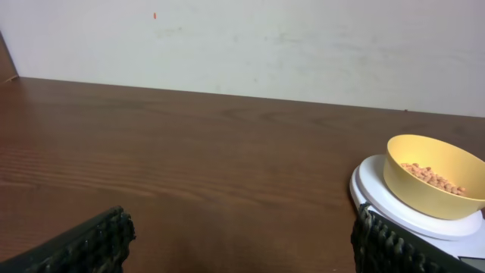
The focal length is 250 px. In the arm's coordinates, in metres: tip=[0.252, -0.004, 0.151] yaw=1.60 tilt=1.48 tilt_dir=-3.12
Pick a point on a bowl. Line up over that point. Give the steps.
Bowl: at (453, 163)
Where the gripper would land: below the picture
Error right in the picture ≈ 0.282 m
Error up in the picture ≈ 0.192 m
Picture right, in the arm's axes = (cos(yaw), sin(yaw)) = (cos(1.60), sin(1.60)) = (-0.029, 1.000)
Picture up, in the arm's axes = (-sin(yaw), cos(yaw)) = (-1.000, -0.029)
Move = error right × picture right + error up × picture up = 0.282 × (-0.029, 1.000) + 0.192 × (-1.000, -0.029) = (-0.200, 0.276) m
Goal = tip + move = (0.252, -0.004) + (-0.200, 0.276) = (0.052, 0.272) m
Distance to move = √((-0.200)² + 0.276²) = 0.341 m
Already lined up (within 0.02 m)? 0.341 ≥ 0.02, so no
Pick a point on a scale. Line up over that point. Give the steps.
Scale: at (455, 235)
Where the gripper would land: below the picture
Error right in the picture ≈ 0.234 m
Error up in the picture ≈ 0.103 m
Picture right, in the arm's axes = (cos(yaw), sin(yaw)) = (cos(1.60), sin(1.60)) = (-0.029, 1.000)
Picture up, in the arm's axes = (-sin(yaw), cos(yaw)) = (-1.000, -0.029)
Move = error right × picture right + error up × picture up = 0.234 × (-0.029, 1.000) + 0.103 × (-1.000, -0.029) = (-0.110, 0.231) m
Goal = tip + move = (0.252, -0.004) + (-0.110, 0.231) = (0.142, 0.227) m
Distance to move = √((-0.110)² + 0.231²) = 0.256 m
Already lined up (within 0.02 m)? 0.256 ≥ 0.02, so no
